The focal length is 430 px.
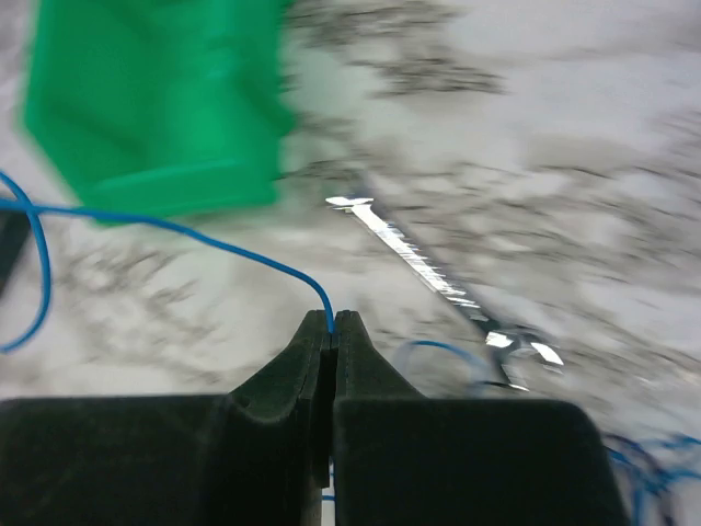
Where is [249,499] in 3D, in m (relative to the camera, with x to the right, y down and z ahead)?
(-0.011, 0.025, 0.046)

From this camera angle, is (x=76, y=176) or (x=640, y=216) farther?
(x=76, y=176)

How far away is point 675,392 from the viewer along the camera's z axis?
185mm

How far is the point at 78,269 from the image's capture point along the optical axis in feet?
0.950

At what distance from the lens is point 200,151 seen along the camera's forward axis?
27.7 cm

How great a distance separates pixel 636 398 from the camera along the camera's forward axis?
188 mm

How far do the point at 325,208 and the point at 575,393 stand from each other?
15.7cm

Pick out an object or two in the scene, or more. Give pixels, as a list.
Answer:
- blue cable [186,228]

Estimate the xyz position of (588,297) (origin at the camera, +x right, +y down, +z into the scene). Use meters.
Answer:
(0.111, 0.015, 0.201)

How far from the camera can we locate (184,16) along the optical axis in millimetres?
296

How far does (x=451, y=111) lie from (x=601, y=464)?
23.1 cm

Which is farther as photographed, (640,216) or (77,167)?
(77,167)

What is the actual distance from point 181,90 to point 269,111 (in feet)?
0.359

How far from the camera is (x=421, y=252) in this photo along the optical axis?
0.226m

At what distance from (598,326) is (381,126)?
0.503 feet

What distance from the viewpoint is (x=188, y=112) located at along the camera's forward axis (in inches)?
11.21

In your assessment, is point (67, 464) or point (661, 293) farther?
point (661, 293)

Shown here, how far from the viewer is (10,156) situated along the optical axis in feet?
1.079
